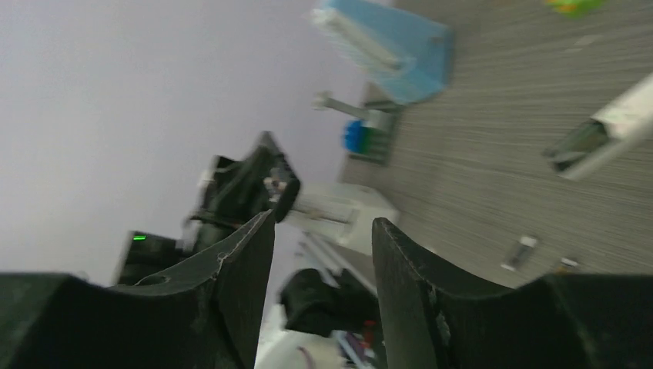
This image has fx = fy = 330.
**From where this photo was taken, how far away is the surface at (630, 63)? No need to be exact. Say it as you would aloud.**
Twenty-nine centimetres.

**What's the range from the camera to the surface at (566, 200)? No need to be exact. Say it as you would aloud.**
Thirty-one centimetres.

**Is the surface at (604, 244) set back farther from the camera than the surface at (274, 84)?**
Nope.

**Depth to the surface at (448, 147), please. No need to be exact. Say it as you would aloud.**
Forty-six centimetres.

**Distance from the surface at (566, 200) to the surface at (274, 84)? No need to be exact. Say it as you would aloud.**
Fifty-seven centimetres.

